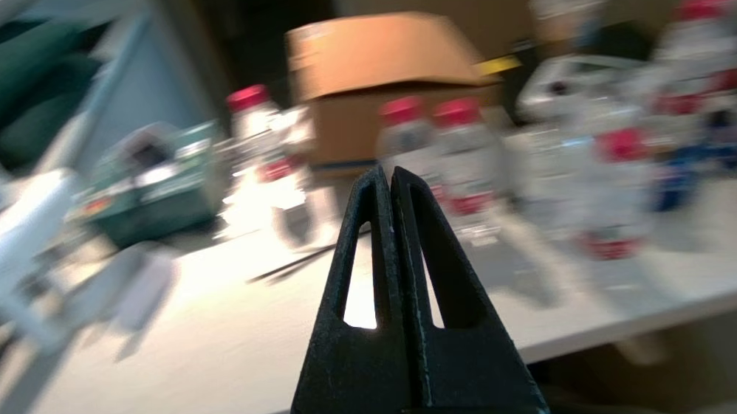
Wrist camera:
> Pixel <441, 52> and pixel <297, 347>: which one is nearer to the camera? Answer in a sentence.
It's pixel <297, 347>.
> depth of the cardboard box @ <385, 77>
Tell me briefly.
Close to 62.7 cm.
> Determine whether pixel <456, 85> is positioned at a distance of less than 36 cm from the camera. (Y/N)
N.
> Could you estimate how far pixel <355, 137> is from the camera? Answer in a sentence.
It's about 66.4 cm away.
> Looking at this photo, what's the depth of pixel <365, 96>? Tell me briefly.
Approximately 62.3 cm.
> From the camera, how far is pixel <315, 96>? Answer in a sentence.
I'd estimate 62.3 cm.
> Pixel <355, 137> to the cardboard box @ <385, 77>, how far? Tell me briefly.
~9.2 cm
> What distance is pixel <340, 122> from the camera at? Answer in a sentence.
It's roughly 64.8 cm from the lens.
